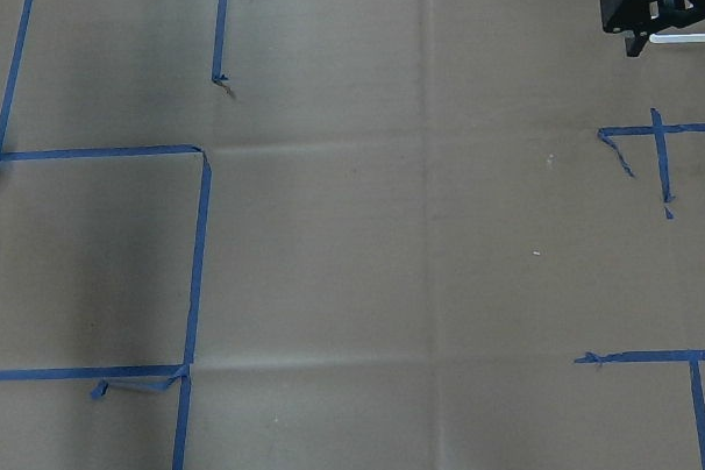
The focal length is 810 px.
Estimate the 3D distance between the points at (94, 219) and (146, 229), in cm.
5.8
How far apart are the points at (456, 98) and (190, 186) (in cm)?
30.5
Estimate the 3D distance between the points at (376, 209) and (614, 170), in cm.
25.6
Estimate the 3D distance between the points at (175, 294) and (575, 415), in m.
0.41
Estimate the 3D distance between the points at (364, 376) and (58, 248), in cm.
35.6
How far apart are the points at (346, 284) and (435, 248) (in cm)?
9.8
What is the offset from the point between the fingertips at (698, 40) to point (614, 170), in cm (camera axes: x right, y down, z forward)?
2.1, 9.5, 31.2
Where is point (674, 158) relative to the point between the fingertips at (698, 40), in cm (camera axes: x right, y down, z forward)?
8.5, 8.3, 31.3
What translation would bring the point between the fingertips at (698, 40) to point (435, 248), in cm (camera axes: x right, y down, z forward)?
-16.9, 17.4, 28.3
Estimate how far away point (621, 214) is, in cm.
83.8
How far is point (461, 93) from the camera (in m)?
0.91
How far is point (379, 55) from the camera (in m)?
0.93
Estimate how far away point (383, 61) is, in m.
0.93
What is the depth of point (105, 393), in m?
0.79
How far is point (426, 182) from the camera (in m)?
0.86
